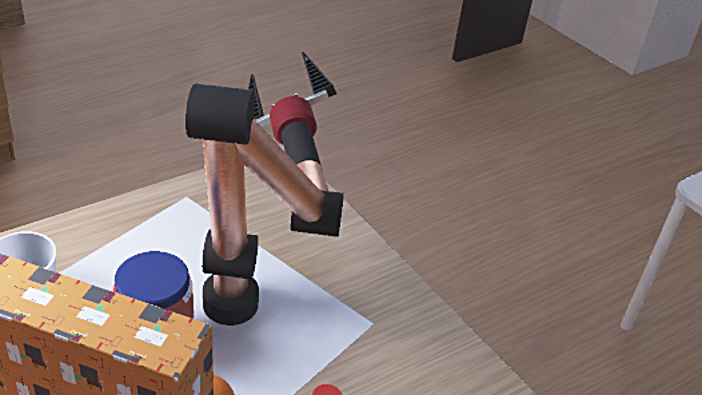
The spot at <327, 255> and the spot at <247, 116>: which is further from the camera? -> The spot at <327, 255>
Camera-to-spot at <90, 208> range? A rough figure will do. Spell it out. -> One thousand one hundred fifty millimetres
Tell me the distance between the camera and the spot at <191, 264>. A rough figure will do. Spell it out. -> One thousand eighty-three millimetres
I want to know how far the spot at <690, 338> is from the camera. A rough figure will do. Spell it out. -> Two thousand two hundred millimetres
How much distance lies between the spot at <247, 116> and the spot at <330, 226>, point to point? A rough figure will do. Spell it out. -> Two hundred thirty-eight millimetres
